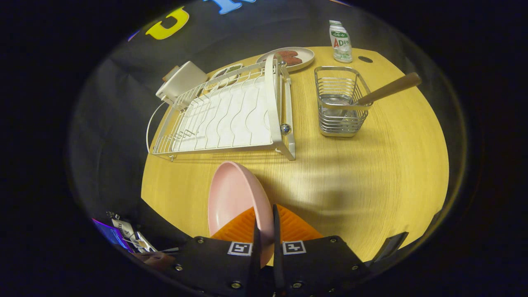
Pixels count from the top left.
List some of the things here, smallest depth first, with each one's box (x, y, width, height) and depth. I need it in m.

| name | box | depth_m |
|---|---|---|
| white dish rack | [149, 54, 146, 106] | 0.296 |
| white utensil holder | [156, 61, 51, 44] | 0.374 |

